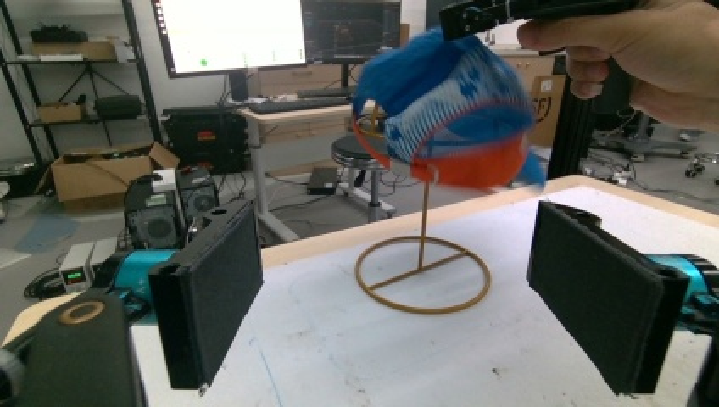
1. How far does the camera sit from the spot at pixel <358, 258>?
About 0.47 m.
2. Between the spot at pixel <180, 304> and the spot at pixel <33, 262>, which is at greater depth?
The spot at pixel <33, 262>.
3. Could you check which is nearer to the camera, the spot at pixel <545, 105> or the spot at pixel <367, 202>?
The spot at pixel <367, 202>.
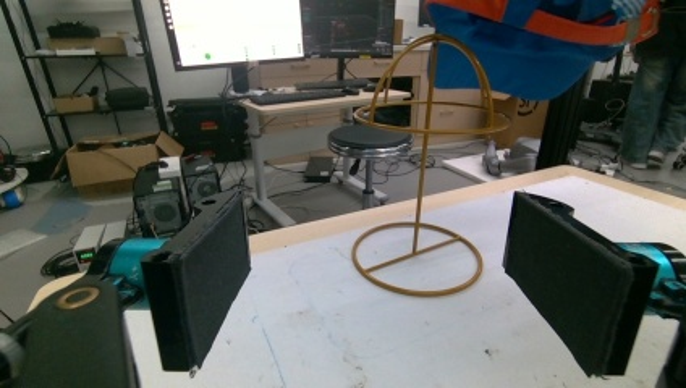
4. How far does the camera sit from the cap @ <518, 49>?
About 0.34 m.
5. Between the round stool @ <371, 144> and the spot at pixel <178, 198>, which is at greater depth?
The spot at pixel <178, 198>.
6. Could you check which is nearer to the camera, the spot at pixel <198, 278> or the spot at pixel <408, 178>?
The spot at pixel <198, 278>.
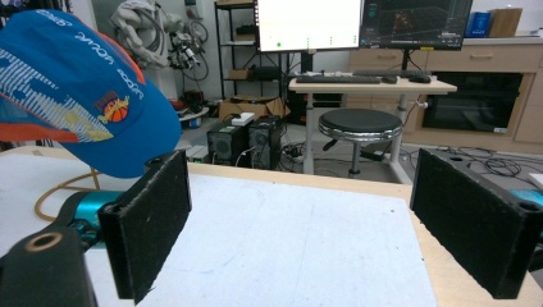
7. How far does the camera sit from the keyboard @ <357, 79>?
About 1.50 m.
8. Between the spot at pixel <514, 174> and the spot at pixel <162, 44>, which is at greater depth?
The spot at pixel <162, 44>.
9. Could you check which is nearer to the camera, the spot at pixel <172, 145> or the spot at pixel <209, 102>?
The spot at pixel <172, 145>.
